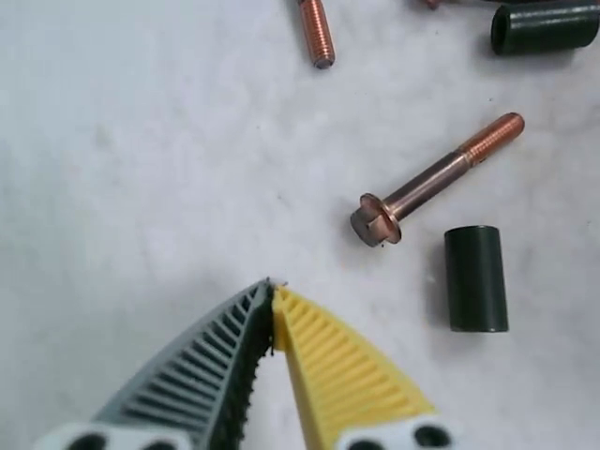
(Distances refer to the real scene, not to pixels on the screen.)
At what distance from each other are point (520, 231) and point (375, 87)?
7.3 centimetres

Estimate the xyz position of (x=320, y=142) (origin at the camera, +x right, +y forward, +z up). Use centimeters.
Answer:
(1.0, 15.8, 2.9)

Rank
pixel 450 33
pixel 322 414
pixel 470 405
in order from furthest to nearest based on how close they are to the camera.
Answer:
pixel 450 33 → pixel 470 405 → pixel 322 414

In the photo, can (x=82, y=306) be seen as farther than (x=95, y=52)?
No

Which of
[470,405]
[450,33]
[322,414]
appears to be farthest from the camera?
[450,33]

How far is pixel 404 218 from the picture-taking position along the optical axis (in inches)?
5.91

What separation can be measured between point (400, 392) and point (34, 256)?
13.4cm

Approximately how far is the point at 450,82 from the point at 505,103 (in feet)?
0.070

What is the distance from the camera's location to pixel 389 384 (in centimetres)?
9.0

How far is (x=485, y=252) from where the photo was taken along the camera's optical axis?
0.132m

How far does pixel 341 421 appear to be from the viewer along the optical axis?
0.268 feet

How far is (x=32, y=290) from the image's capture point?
0.492 feet

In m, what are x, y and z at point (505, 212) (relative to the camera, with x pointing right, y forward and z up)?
(0.074, 0.149, 0.003)

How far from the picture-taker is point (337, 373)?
94mm

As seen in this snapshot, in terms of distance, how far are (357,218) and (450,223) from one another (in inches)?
1.36

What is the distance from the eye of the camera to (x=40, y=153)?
6.32 inches

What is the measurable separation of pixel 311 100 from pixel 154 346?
10.5cm

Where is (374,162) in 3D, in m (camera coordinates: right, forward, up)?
(0.030, 0.155, 0.021)

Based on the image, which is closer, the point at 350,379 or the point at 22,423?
the point at 350,379

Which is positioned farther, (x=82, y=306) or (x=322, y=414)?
(x=82, y=306)

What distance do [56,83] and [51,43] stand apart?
0.018 meters

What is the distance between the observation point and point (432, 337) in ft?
0.465

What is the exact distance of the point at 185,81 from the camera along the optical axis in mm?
165
